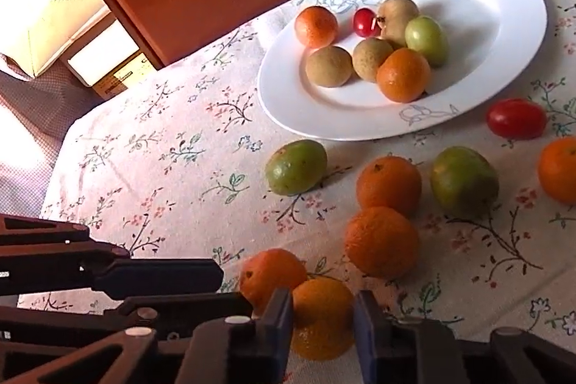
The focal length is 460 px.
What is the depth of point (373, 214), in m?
0.185
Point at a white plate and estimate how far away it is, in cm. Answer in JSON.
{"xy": [490, 10], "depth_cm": 27.4}
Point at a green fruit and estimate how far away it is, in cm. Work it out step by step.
Location: (297, 164)
Edges: (265, 178), (327, 157)
Size in the image = sqrt((327 - 265)^2 + (178 - 157)^2) = 65 px
Real size: about 3.5 cm
Depth = focal length * real size / size in the image = 460 * 3.5 / 65 = 24.8 cm
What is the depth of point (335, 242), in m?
0.223
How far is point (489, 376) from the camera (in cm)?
8.3
